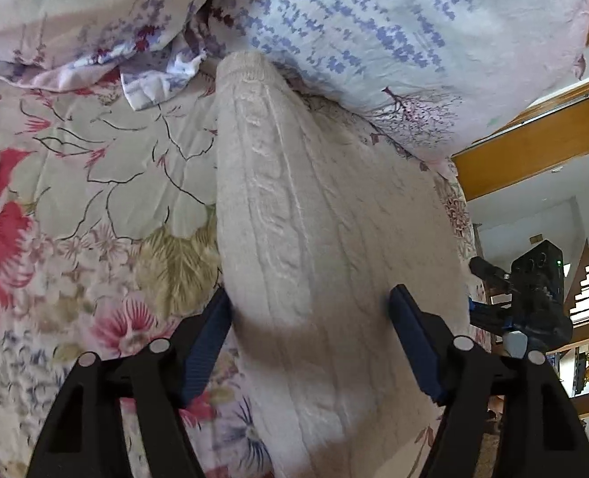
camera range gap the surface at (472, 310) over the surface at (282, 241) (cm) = 18.2
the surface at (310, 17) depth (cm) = 13.2
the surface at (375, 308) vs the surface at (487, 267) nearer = surface at (375, 308)
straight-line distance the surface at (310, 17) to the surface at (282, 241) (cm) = 14.4
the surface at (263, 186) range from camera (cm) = 11.2
